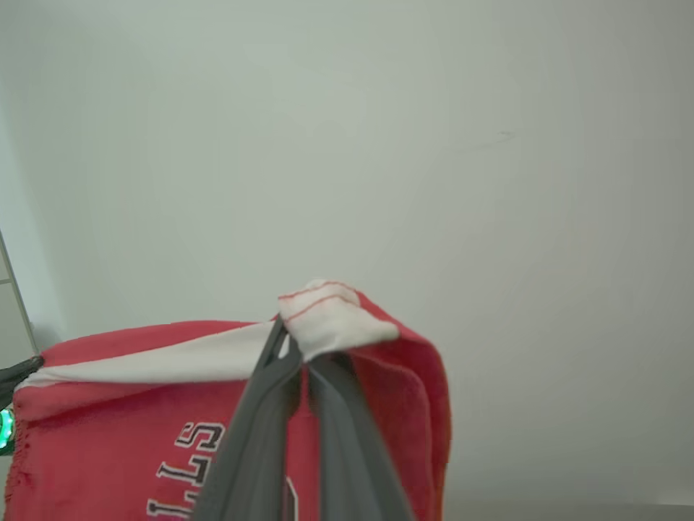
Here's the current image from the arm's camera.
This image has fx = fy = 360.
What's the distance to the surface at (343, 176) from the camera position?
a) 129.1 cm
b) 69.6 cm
b)
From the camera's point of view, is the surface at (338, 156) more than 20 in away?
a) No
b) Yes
b)
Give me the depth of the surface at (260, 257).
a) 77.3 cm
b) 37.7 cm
a)
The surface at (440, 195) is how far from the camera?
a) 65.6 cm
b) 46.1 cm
a)
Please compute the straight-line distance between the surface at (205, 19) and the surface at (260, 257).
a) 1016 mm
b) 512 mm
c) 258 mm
b)
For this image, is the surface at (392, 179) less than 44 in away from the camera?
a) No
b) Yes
b)
